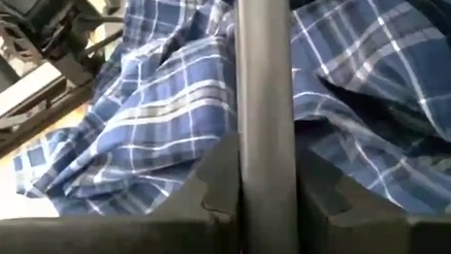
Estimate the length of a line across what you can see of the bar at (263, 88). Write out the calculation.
Physical size ≈ 1.2 cm
Opposite edges: (237, 89), (291, 88)
Size in the image = √((291 − 237)² + (89 − 88)²) = 54 px
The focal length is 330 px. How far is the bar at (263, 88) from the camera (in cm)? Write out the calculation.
Distance = focal length × physical size / size in the image = 330 × 1.2 / 54 = 7.3 cm
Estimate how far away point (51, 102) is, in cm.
44.4
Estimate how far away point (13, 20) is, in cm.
35.2
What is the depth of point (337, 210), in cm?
6.0
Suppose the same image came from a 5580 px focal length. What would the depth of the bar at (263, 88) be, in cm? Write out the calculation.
Distance = focal length × physical size / size in the image = 5580 × 1.2 / 54 = 124.0 cm
